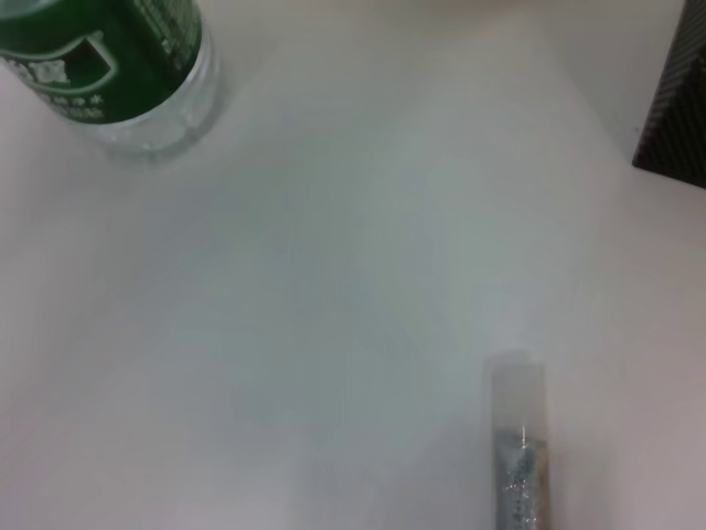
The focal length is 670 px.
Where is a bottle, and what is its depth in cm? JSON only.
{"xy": [128, 69], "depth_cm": 19.7}
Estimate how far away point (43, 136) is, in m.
0.251
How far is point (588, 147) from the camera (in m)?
0.223
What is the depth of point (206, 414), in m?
0.212
